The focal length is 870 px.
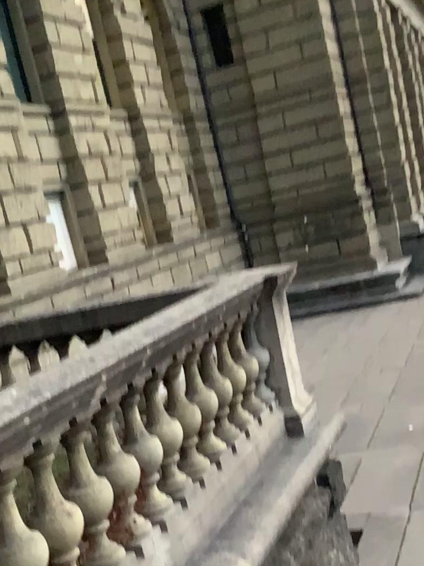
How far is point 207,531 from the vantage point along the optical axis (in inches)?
160

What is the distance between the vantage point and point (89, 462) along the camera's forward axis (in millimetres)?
3403

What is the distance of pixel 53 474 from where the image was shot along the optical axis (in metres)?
3.13

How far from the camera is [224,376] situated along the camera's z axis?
4.85 metres

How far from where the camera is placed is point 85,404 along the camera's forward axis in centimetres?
336

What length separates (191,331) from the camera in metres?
4.34

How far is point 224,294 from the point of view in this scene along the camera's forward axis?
476cm

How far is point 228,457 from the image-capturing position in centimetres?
466

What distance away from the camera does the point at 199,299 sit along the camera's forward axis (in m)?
4.60
